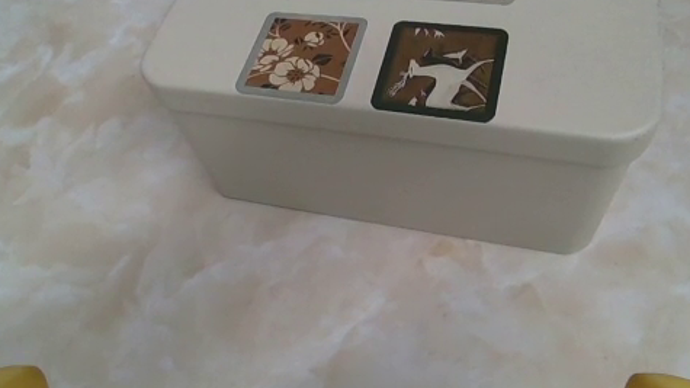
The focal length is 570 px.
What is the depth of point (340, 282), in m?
0.245
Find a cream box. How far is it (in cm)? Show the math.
Position in the image: (455, 166)
Endpoints: (150, 46), (660, 46)
Size in the image = 660 - 150 = 510 px
Real size ≈ 17.7 cm
Depth = focal length * real size / size in the image = 570 * 17.7 / 510 = 19.8 cm
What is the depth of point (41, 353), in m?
0.251
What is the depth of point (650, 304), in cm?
21.8
